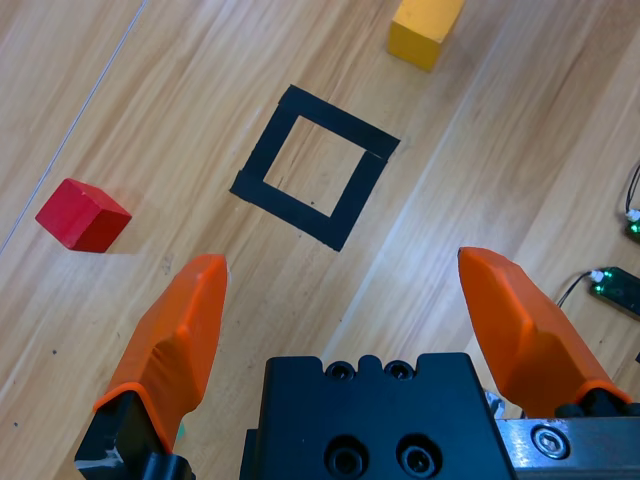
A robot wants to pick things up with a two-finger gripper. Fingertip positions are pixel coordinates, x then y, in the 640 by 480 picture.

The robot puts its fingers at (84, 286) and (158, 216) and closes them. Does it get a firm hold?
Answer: No

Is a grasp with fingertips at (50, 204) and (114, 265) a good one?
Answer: Yes

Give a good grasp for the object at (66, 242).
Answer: [[69, 175], [123, 260]]

